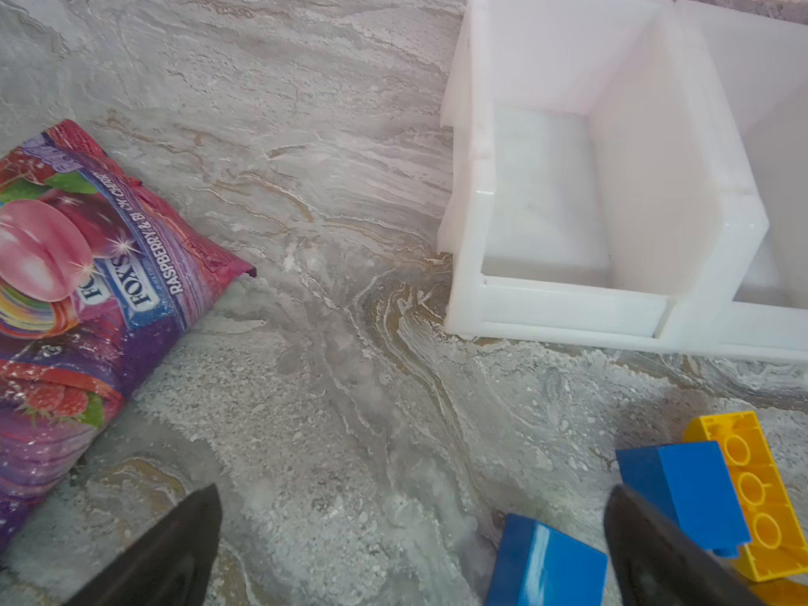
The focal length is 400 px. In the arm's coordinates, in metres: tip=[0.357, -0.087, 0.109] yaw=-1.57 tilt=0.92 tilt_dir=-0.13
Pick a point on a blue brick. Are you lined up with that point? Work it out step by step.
Blue brick: pixel (548, 579)
Spot straight below the gripper: (378, 494)
Error right in the picture ≈ 0.064 m
Error up in the picture ≈ -0.027 m
Picture right, in the arm's axes = (cos(yaw), sin(yaw)) = (cos(-1.57), sin(-1.57)) = (0.001, -1.000)
Picture up, in the arm's axes = (-sin(yaw), cos(yaw)) = (1.000, 0.001)
Move = error right × picture right + error up × picture up = 0.064 × (0.001, -1.000) + (-0.027) × (1.000, 0.001) = (-0.027, -0.064) m
Target = tip + move = (0.357, -0.087) + (-0.027, -0.064) = (0.330, -0.151) m
Distance to move = √((-0.027)² + (-0.064)²) = 0.069 m
Lined up (within 0.02 m)? 0.069 ≥ 0.02, so no
